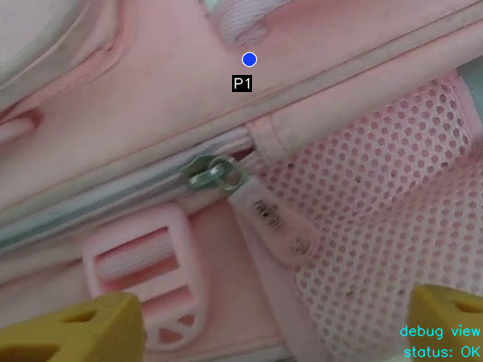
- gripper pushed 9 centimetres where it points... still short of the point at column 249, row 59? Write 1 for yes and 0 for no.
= 0
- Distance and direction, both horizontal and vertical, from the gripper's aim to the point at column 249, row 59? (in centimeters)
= left by 0.8; up by 3.6
